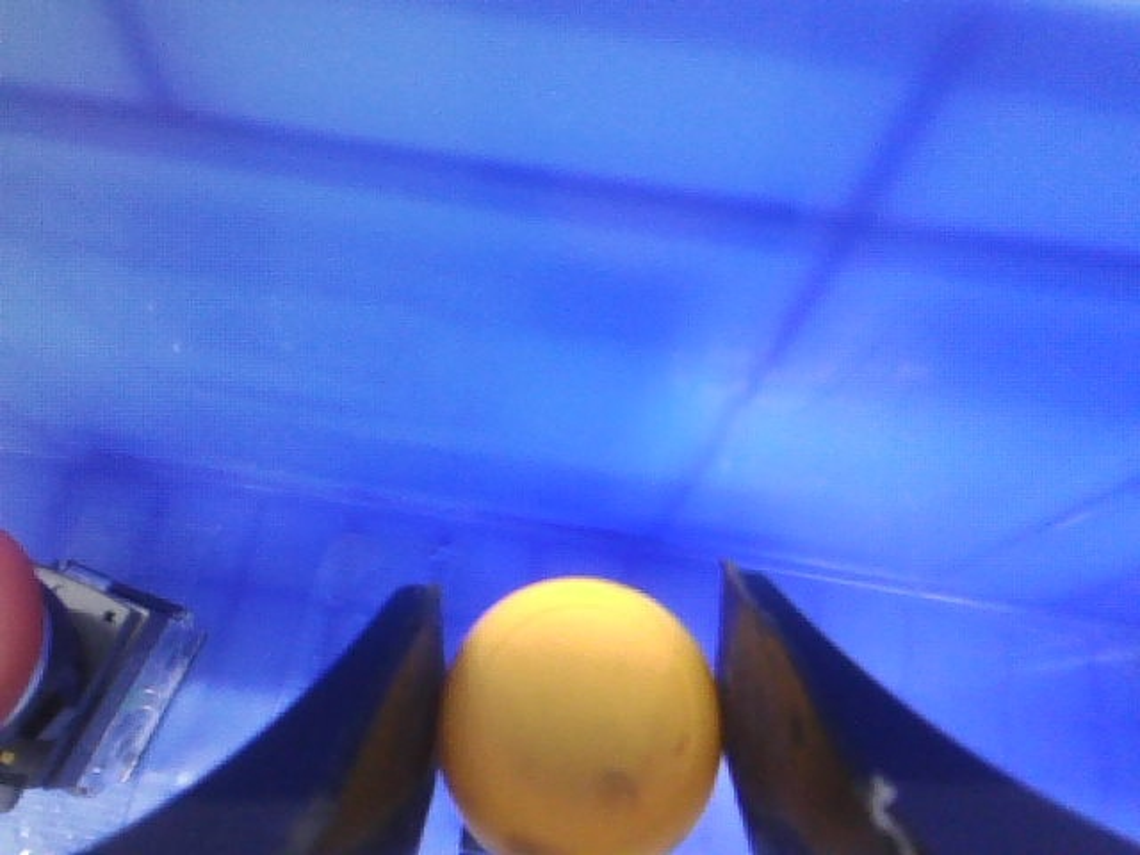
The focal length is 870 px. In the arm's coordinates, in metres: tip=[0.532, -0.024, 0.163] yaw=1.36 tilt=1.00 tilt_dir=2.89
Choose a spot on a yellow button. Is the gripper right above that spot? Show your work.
Yellow button: pixel (583, 715)
Going straight down, the gripper lands at: (581, 646)
Offset right in the picture ≈ -0.001 m
Offset up in the picture ≈ -0.011 m
Picture right, in the arm's axes = (cos(yaw), sin(yaw)) = (cos(1.36), sin(1.36)) = (0.209, 0.978)
Picture up, in the arm's axes = (-sin(yaw), cos(yaw)) = (-0.978, 0.209)
Move = offset right · picture right + offset up · picture up = -0.001 · (0.209, 0.978) + (-0.011) · (-0.978, 0.209) = (0.011, -0.003) m
Target = tip + move = (0.532, -0.024) + (0.011, -0.003) = (0.543, -0.027) m
Length of the move = √(0.011² + (-0.003)²) = 0.011 m
Lined up (within 0.02 m)? 0.011 < 0.02, so yes
